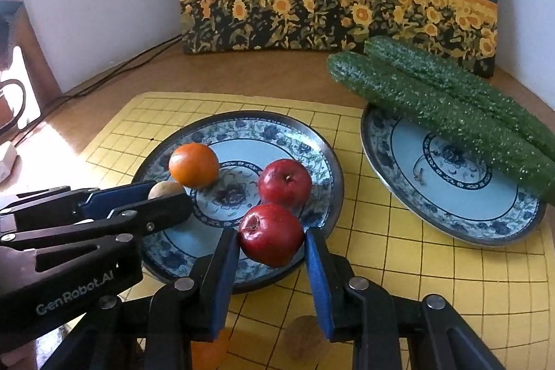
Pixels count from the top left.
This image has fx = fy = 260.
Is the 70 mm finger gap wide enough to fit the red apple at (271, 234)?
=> yep
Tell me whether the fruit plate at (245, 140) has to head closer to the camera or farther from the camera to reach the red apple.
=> closer
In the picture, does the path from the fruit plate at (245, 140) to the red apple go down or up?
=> down
